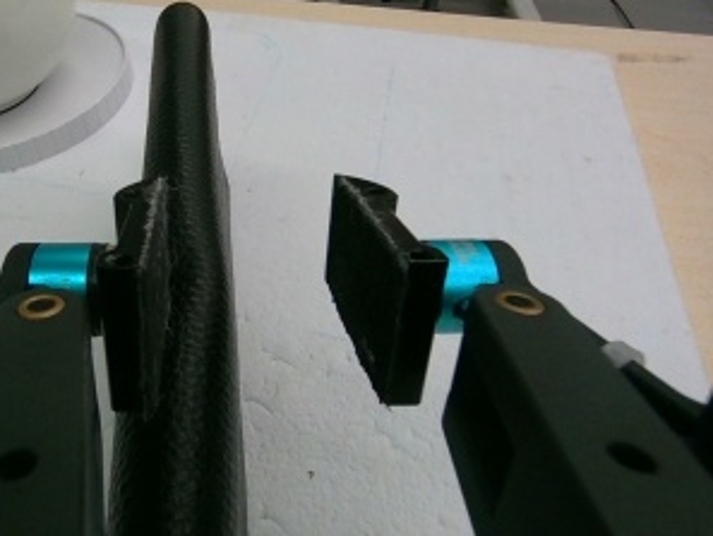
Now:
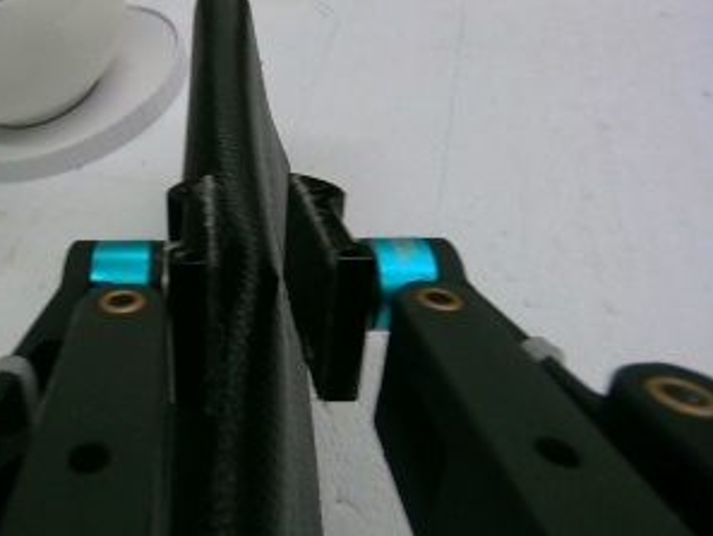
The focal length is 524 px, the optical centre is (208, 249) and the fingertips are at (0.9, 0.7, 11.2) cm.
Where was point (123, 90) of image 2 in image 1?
[66, 96]
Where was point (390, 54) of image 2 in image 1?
[326, 91]
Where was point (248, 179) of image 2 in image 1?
[205, 185]
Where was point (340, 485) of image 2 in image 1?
[266, 501]
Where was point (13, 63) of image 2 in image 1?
out of view
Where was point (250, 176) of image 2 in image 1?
[207, 183]
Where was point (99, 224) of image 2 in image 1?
[32, 230]
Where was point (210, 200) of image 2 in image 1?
[154, 203]
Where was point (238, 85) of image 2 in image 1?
[200, 102]
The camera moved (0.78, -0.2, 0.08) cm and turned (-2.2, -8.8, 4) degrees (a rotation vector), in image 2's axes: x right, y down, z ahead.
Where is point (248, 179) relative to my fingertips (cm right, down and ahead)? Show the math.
Match in image 1: (205, 185)
Lens distortion: small
Without the rotation = (205, 185) rotated by (2.2, 8.8, -4) degrees = (281, 161)
Disparity in x = 281 − 248 = 33 px
Pixels from centre = 281 − 208 = 73 px
Depth = (focal length × move right − pixels from centre × move ahead) ÷ disparity = (524 × 0.78 − 73 × 0.08) ÷ 33 = (408.72 − 5.84) ÷ 33 = 402.88 ÷ 33 = 12.2 cm
Right of the camera = (x − centre x) × depth ÷ focal length = (248 − 208) × 12.2 ÷ 524 = 0.9 cm
Down from the camera = (y − centre y) × depth ÷ focal length = (179 − 249) × 12.2 ÷ 524 = -1.6 cm
Offset = (right, down, depth) − fingertips = (0.9, -1.6, 12.2) − (0.9, 0.7, 11.2) = (0.0, -2.3, 1.0) cm
Between the fingers? no
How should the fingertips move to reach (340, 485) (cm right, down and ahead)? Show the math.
Match in image 1: (266, 501)
Lens distortion: small
Without the rotation = (266, 501) rotated by (2.2, 8.8, -4) degrees = (365, 477)
Disparity in x = 365 − 340 = 25 px
Pixels from centre = 365 − 208 = 157 px
Depth = (focal length × move right − pixels from centre × move ahead) ÷ disparity = (524 × 0.78 − 157 × 0.08) ÷ 25 = (408.72 − 12.56) ÷ 25 = 396.16 ÷ 25 = 15.8 cm
Right of the camera = (x − centre x) × depth ÷ focal length = (340 − 208) × 15.8 ÷ 524 = 4.0 cm
Down from the camera = (y − centre y) × depth ÷ focal length = (485 − 249) × 15.8 ÷ 524 = 7.1 cm
Offset = (right, down, depth) − fingertips = (4.0, 7.1, 15.8) − (0.9, 0.7, 11.2) = (3.1, 6.4, 4.6) cm
Between the fingers? no
